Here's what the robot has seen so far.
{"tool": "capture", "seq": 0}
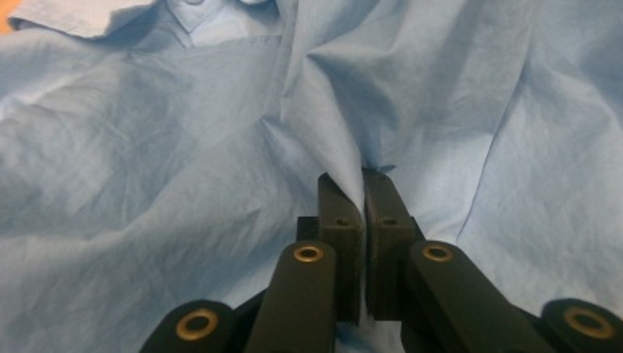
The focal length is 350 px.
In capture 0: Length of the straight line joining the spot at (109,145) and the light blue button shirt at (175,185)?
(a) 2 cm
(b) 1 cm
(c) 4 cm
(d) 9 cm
c
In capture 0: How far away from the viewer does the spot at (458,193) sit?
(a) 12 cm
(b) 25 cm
a
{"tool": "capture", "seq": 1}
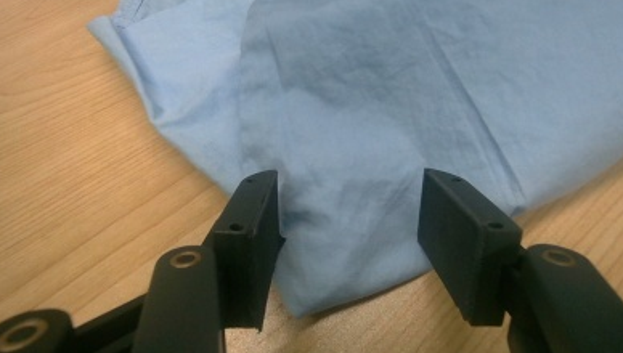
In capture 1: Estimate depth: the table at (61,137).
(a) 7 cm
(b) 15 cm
b
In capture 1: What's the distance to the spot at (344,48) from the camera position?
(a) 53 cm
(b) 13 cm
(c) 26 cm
b
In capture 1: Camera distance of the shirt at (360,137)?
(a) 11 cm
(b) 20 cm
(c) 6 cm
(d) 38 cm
a
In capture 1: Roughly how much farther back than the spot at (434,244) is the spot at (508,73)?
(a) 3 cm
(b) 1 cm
a
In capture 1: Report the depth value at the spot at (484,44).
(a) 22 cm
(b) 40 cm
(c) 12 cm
c
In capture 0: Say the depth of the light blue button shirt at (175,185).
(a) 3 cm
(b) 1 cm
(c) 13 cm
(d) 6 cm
c
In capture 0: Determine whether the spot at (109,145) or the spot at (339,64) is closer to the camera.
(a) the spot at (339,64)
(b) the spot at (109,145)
a
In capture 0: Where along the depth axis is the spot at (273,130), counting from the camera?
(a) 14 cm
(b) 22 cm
a
